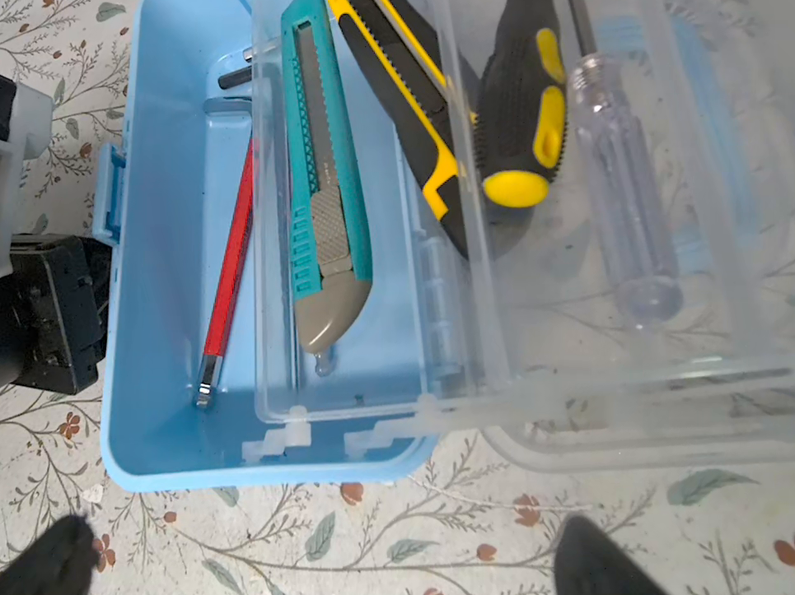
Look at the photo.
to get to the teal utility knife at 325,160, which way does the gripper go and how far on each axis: 3 millimeters to the right, 8 millimeters up and 159 millimeters forward
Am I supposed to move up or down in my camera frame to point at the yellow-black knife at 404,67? up
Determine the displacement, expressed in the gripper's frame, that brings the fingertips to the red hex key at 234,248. 51 millimeters to the left, 70 millimeters down and 232 millimeters forward
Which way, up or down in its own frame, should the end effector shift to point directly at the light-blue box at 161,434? down
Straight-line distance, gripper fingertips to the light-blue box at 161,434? 204 millimeters
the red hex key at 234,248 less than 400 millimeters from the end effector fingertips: yes
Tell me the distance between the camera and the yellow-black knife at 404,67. 230 millimeters
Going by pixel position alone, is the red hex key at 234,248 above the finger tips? yes
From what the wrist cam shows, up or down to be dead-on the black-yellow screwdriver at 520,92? up
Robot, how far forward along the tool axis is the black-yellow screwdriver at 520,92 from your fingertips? 97 millimeters
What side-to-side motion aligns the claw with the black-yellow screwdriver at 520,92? 58 millimeters to the right
